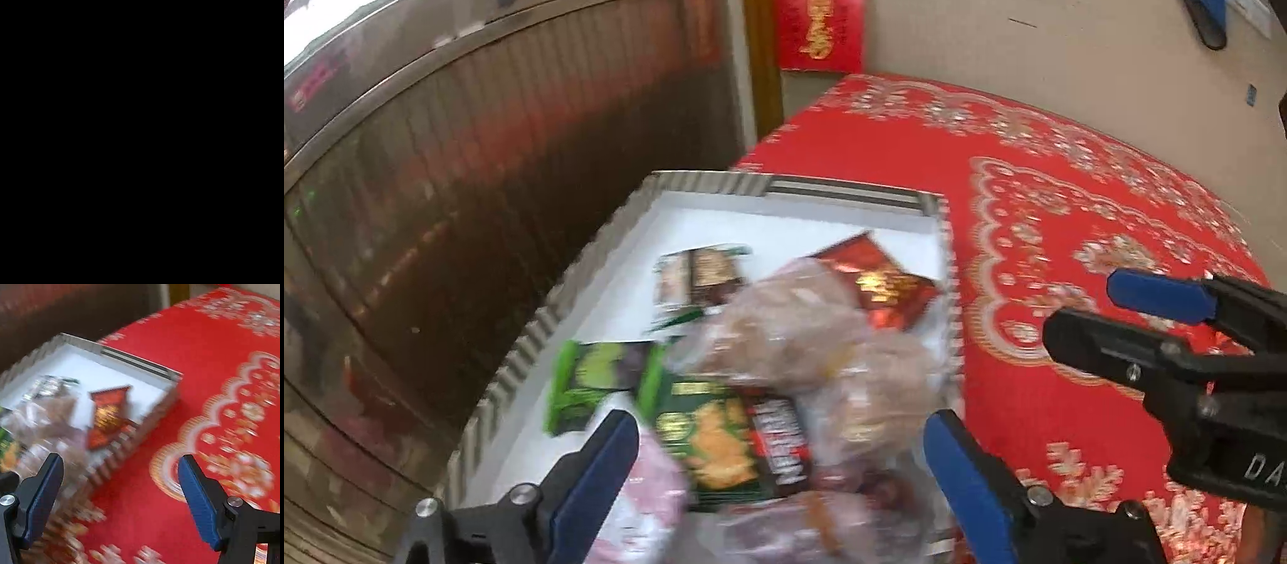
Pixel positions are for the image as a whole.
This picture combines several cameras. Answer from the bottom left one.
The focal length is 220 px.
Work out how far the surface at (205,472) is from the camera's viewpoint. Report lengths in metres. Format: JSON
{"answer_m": 0.199}

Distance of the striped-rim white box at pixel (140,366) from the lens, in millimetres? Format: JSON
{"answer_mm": 264}

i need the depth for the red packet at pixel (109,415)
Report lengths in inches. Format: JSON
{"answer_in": 8.4}

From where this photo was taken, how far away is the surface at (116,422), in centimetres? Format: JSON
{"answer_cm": 21.2}

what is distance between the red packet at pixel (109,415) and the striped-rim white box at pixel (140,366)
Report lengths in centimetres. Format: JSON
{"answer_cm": 8.7}

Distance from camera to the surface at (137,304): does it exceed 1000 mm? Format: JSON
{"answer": false}

